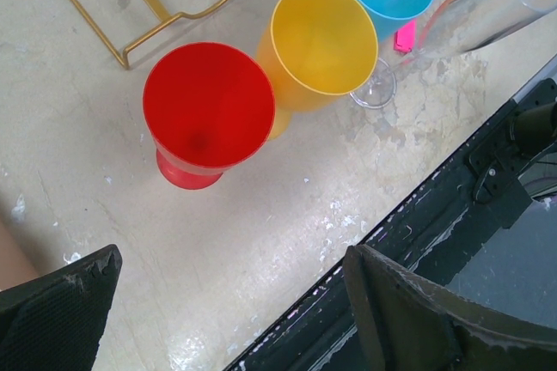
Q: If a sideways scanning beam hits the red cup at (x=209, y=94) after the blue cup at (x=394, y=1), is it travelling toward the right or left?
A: left
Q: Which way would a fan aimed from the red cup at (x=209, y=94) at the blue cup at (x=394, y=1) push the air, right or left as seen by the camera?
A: right
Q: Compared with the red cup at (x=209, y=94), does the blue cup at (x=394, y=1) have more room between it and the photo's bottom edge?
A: yes
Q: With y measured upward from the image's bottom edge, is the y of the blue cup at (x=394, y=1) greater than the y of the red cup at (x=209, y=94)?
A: yes
